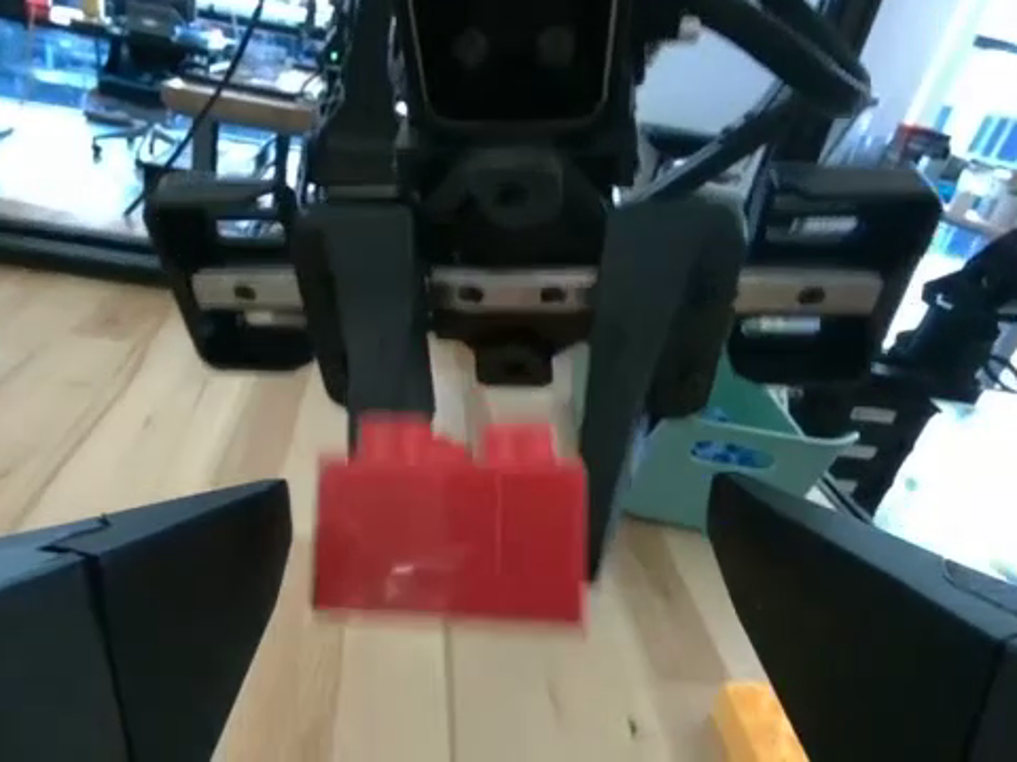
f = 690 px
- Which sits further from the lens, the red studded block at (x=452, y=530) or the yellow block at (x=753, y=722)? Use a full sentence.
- Comparing how far the yellow block at (x=753, y=722) and the red studded block at (x=452, y=530) are from the camera, the farther is the yellow block.
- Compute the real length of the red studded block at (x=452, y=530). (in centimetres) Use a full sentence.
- Measured end to end, the red studded block at (x=452, y=530) is approximately 3.2 cm.
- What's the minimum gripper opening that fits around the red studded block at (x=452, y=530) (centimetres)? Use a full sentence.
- Edge to edge, the red studded block at (x=452, y=530) spans 2.1 cm.
